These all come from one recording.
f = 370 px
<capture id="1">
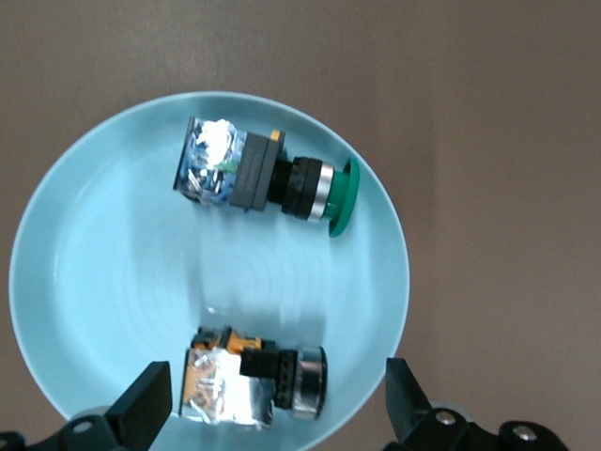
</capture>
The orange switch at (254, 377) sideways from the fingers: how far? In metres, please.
Something like 0.013 m left.
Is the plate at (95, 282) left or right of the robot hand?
The answer is left.
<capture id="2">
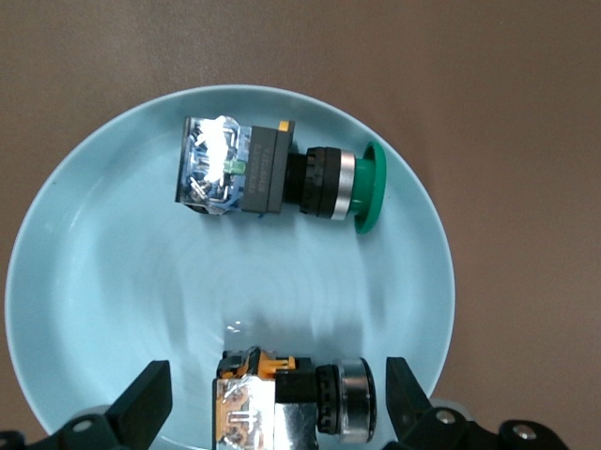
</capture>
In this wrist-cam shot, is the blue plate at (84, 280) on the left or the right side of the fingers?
Left, I think.
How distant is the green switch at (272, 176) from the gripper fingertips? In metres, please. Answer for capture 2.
My estimate: 0.087 m.
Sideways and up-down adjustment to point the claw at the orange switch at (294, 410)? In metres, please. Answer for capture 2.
Correction is 0.007 m right and 0.011 m down.
